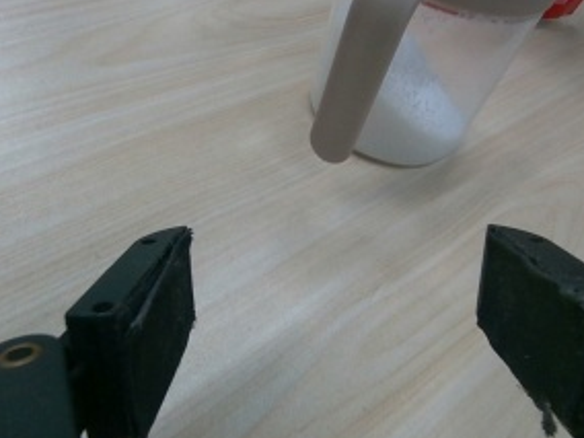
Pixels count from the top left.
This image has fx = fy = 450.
What is the distance between the camera and the pale handle at (358,68)?
14 cm.
Which is at a greater distance from the camera, the point at (375,288) or the point at (568,97)?
The point at (568,97).
What is the true 3D distance from the point at (264,330) to the pale handle at (358,68)?
9 cm.
Say the depth of the point at (496,204).
21 cm.
How far into the scene is the point at (179,163), counting from the camera?
19 cm.
Depth check: which is nearer the camera, the point at (397,91) or the point at (350,395)?
The point at (350,395).
How far from the camera would you say the point at (264,330) is?
15 cm.
